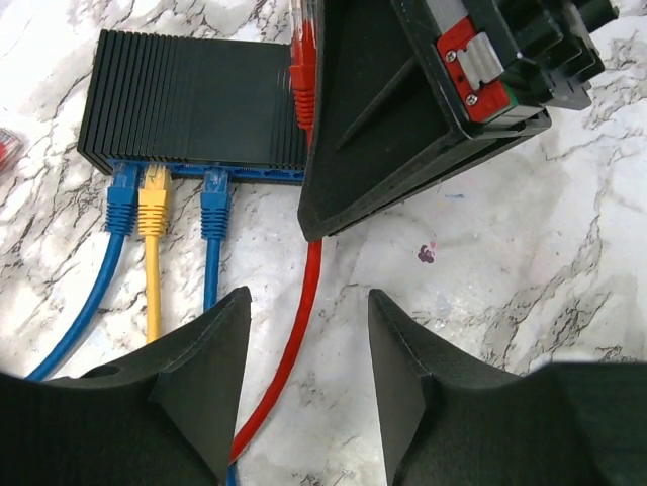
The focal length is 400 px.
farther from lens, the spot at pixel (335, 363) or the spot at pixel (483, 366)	the spot at pixel (335, 363)
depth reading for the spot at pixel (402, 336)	0.096 metres
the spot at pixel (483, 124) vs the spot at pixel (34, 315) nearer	the spot at pixel (483, 124)
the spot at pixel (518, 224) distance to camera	0.209 metres
